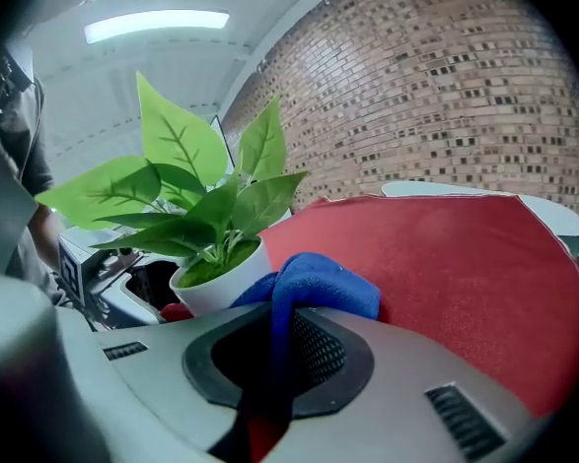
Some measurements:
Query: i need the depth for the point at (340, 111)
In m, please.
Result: Roughly 1.286m from the viewpoint.
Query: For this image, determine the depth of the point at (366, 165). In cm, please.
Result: I'd estimate 139.1cm.
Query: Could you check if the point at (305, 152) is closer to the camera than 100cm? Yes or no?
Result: No
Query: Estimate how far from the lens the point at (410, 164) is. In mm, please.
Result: Roughly 1077mm.
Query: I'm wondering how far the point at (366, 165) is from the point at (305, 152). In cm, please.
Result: That's roughly 85.4cm.
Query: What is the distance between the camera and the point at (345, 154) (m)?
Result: 1.497m from the camera.
